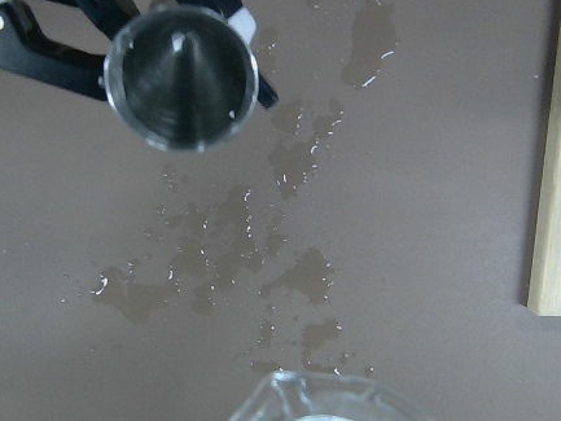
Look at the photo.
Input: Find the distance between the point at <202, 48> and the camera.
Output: About 190 millimeters.
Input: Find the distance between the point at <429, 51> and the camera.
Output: About 423 millimeters.
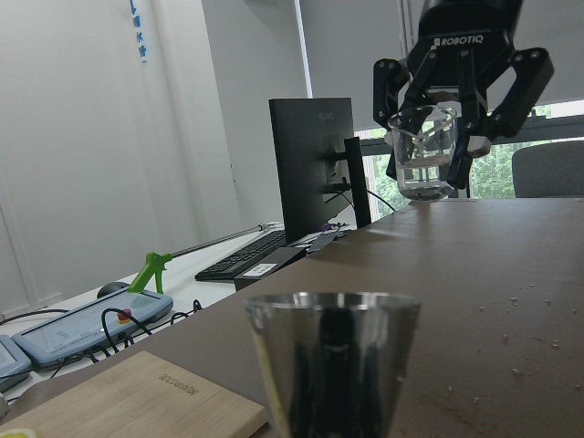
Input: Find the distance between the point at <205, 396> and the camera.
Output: About 454 millimeters.
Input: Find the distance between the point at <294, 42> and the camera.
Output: About 2757 millimeters.
